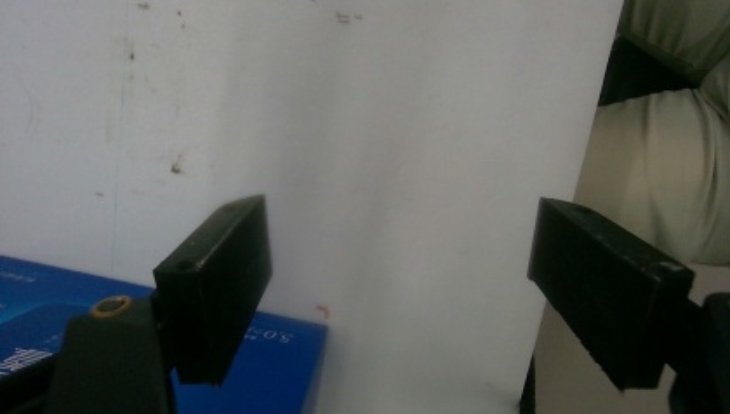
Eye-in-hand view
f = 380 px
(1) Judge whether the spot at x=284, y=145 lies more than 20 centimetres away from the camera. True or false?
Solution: True.
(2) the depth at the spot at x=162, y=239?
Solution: 25.4 centimetres.
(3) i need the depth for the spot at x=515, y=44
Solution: 22.6 centimetres.
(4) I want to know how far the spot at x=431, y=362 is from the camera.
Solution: 25.6 centimetres.
